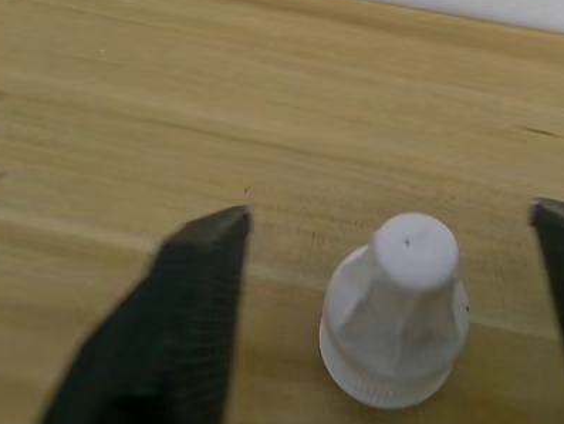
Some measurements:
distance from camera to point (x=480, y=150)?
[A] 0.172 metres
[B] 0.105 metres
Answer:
[A] 0.172 metres
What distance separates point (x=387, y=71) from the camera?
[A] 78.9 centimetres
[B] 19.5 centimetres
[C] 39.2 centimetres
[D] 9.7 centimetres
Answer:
[B] 19.5 centimetres
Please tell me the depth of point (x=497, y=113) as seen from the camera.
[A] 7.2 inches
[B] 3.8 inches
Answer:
[A] 7.2 inches
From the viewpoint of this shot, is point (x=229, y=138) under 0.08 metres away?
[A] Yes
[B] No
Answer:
[B] No
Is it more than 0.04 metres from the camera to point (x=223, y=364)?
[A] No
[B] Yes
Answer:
[B] Yes
